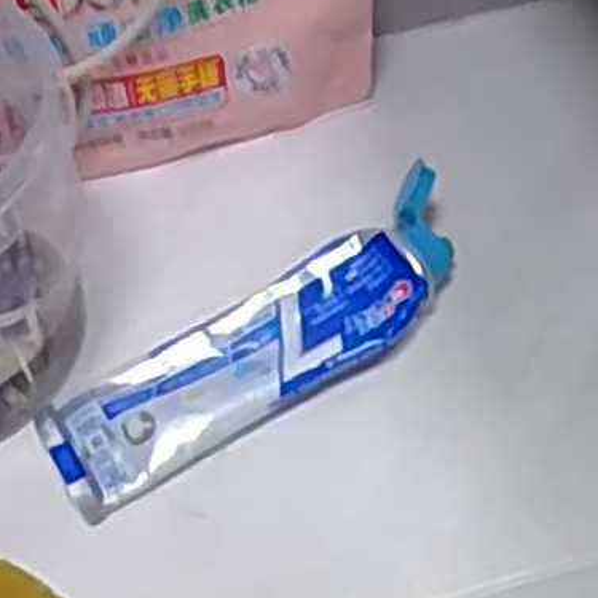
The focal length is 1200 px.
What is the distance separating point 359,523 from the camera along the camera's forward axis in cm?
47.3

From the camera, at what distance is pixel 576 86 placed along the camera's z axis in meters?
0.633

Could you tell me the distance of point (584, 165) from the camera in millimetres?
606

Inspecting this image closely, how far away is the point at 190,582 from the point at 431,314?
15.7cm

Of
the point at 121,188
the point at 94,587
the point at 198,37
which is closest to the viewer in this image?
the point at 94,587

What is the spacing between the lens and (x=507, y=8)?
2.122 feet

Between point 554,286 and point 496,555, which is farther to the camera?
point 554,286

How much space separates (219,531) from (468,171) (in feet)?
0.734

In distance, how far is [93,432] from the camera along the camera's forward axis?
1.616 feet

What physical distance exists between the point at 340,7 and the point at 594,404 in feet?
0.713

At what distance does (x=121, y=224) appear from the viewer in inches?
22.77

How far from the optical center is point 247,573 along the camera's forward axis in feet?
1.519

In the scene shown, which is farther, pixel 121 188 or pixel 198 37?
pixel 121 188

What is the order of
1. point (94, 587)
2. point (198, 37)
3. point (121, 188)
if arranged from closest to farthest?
point (94, 587)
point (198, 37)
point (121, 188)

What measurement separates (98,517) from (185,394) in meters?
0.060

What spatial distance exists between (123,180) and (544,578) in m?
0.275

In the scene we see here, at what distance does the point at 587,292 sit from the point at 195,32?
8.41 inches

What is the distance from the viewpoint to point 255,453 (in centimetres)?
49.1

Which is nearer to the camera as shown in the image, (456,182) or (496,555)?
(496,555)

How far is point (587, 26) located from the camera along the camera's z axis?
64.7 centimetres

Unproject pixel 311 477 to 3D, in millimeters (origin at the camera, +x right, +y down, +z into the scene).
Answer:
(5, 71, 485)

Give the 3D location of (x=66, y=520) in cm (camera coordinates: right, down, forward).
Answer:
(-9.1, 8.7, 47.6)

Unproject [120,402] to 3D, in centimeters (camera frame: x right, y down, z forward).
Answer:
(-7.4, 4.2, 49.7)
